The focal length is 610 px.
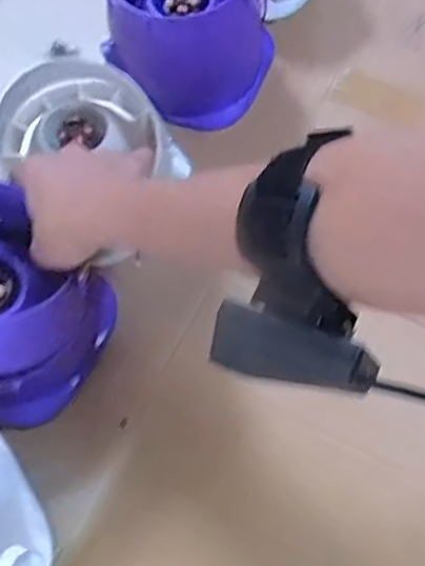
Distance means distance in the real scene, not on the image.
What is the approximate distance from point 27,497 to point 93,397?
0.299 feet

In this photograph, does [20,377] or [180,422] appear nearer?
[20,377]

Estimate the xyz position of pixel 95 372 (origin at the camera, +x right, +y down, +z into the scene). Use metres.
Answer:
(-0.088, 0.070, 0.469)

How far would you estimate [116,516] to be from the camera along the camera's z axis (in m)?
0.447

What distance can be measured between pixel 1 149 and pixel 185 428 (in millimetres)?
261

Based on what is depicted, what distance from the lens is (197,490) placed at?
46.6cm

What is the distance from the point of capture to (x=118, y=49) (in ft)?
1.811

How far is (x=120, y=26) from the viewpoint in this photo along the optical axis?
1.748 ft

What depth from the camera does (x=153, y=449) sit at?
0.467m

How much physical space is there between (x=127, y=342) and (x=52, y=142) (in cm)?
16.0

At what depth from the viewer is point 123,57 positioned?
556 mm

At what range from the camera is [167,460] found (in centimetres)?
46.8

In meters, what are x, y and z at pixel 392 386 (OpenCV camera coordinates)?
(0.074, 0.043, 0.241)

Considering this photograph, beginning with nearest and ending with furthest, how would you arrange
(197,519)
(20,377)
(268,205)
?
(268,205) → (20,377) → (197,519)

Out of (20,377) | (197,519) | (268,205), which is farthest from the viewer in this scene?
(197,519)

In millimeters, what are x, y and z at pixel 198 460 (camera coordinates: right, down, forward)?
(-11, 142, 472)

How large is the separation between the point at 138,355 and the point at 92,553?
0.494 ft

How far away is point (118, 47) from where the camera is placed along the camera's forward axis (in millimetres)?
551

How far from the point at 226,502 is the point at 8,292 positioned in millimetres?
224

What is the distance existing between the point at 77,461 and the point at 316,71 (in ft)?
1.333

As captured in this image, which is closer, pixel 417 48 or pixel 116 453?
pixel 116 453

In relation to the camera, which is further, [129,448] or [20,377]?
[129,448]

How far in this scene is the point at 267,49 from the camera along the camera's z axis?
59.4 centimetres
